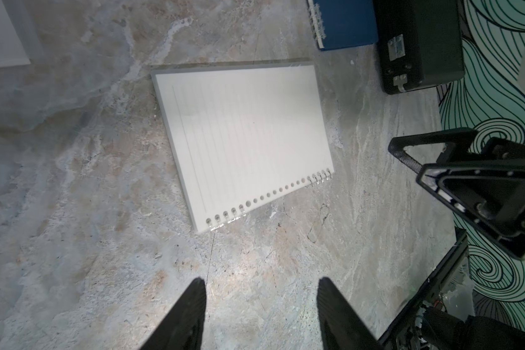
Give the vertical distance between the gripper's pointing direction and the black hard case at column 416, row 29 in the hand-mounted camera view. Measure in m. Just the number. Use signs: + is up. +0.118
What advance is still needed to bring the fingertips level with the black hard case at column 416, row 29 (m)? Just the number. 0.334
Does the black hard case at column 416, row 29 appear on the left or right relative to the tool tip? right
